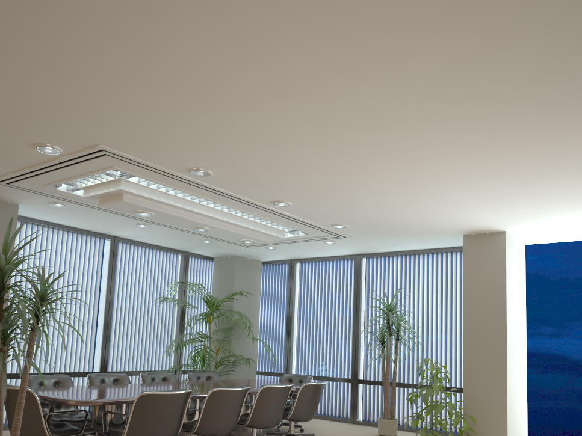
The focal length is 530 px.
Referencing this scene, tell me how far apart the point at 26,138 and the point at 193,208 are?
224 centimetres

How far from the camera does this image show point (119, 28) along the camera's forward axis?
3069mm

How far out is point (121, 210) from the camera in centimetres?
642

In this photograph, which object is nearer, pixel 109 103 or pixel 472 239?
pixel 109 103

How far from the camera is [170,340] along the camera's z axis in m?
9.80

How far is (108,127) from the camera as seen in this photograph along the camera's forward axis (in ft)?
14.6

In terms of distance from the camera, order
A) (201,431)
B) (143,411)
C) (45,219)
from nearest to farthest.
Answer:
(143,411) < (201,431) < (45,219)

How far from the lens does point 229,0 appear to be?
9.13ft

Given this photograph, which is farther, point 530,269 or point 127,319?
point 530,269

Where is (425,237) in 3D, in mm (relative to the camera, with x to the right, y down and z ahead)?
(2048, 304, 8058)

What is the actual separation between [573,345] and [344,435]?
27200mm

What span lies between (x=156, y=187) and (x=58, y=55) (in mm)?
2844

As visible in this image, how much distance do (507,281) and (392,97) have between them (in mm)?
4588

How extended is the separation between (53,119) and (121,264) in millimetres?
5174

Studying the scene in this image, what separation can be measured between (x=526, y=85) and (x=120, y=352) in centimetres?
768

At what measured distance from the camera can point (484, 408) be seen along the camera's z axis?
23.0ft

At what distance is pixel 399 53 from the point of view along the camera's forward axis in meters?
3.18

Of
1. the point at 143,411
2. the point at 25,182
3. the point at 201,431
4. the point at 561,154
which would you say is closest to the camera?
the point at 561,154

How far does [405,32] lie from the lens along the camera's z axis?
117 inches

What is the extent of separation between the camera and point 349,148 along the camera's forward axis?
4651 millimetres

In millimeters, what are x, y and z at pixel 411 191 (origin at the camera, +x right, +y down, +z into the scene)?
(1304, -280, 5778)

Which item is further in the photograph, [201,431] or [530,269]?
[530,269]

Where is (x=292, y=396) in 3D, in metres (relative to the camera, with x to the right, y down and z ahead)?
(0.02, 2.62, 7.58)
